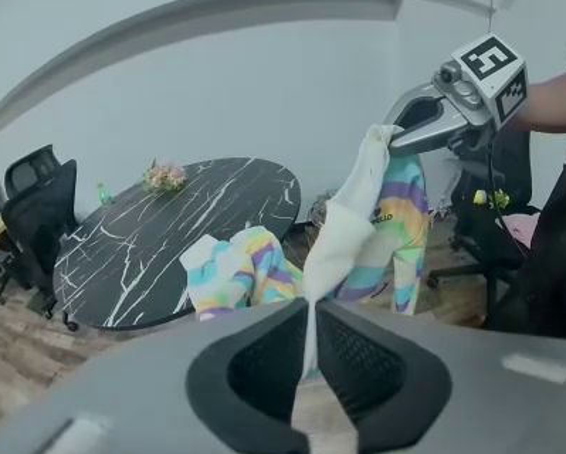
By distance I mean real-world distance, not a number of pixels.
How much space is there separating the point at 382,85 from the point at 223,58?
886 mm

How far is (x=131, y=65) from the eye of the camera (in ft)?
2.833

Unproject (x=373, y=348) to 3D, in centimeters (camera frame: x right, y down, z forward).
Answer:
(3.1, 4.4, 6.9)

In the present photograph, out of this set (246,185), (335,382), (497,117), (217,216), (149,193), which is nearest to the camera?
(335,382)

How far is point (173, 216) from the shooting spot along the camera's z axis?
59.0cm

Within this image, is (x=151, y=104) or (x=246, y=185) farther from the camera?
(x=151, y=104)

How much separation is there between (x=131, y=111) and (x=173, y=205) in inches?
34.86

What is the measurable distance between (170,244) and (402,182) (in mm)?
493

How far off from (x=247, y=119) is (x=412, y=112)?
1.036m

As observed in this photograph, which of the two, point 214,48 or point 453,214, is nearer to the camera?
point 214,48

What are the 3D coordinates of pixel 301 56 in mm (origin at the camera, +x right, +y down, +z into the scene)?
(77, -867, 882)

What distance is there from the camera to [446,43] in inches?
28.24

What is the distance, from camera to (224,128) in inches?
43.74

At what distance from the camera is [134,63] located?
0.856m

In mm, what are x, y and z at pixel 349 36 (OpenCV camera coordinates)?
(328, -979, 809)

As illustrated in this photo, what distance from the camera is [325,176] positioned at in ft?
4.293

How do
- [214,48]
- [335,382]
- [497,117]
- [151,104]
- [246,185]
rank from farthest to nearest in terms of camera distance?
[151,104]
[214,48]
[246,185]
[497,117]
[335,382]

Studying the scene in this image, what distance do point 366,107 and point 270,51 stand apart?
61.6cm

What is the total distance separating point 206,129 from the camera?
1112mm

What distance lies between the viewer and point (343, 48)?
0.853 m

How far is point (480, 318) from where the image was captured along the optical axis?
0.794 meters

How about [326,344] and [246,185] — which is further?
[246,185]

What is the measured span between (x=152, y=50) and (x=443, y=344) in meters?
1.443
